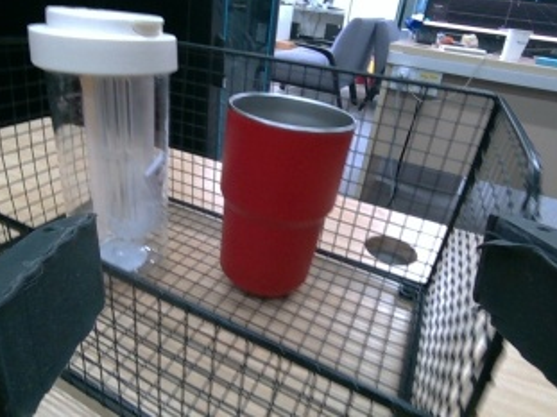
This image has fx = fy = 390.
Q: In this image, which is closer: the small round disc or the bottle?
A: the bottle
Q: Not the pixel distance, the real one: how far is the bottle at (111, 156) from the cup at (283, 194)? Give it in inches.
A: approx. 4.3 inches
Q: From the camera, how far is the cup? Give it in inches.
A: approx. 9.5 inches
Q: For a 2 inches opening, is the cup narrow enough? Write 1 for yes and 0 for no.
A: 0
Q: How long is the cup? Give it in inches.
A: approx. 5.9 inches
